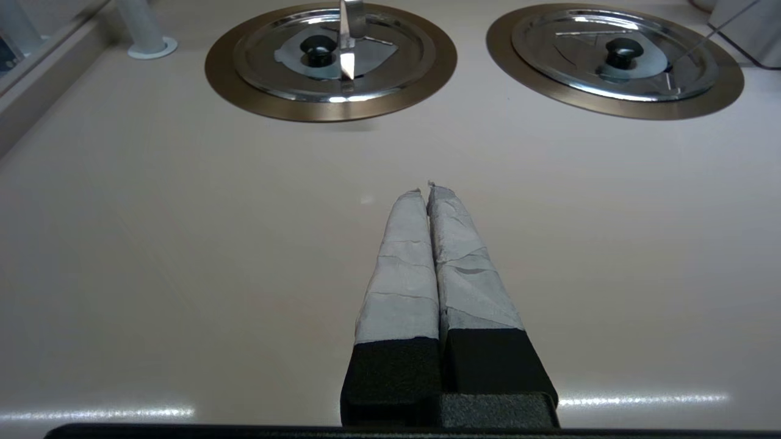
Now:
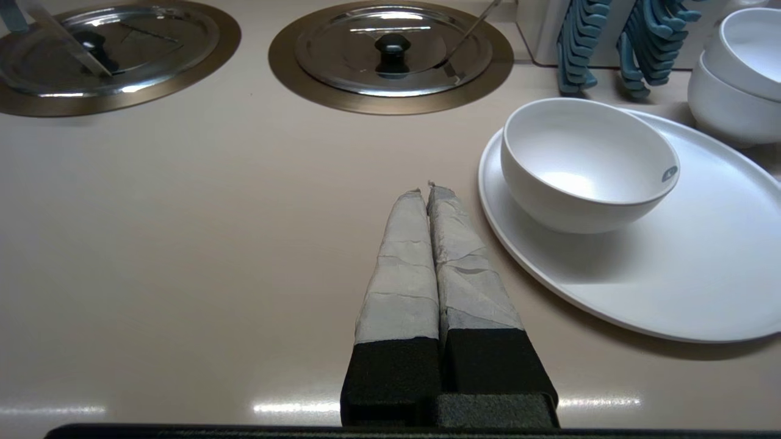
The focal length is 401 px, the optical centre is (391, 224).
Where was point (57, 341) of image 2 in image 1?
hidden
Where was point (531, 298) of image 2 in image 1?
out of view
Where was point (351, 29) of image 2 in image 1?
[557, 32]
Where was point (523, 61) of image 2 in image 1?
[746, 64]
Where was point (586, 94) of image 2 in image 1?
out of view
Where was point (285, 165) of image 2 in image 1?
[596, 171]
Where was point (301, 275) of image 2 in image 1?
[695, 282]
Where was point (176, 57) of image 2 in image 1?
[406, 61]
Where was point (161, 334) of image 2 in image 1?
[605, 342]
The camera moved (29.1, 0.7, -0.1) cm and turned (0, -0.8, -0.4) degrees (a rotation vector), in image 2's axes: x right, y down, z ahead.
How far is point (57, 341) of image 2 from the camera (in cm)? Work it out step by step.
Same point in image 1: hidden, so can't triangulate
Depth ≈ 25.4 cm
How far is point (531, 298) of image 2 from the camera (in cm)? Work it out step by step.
Same point in image 1: out of view, so can't triangulate
Depth ≈ 27.7 cm
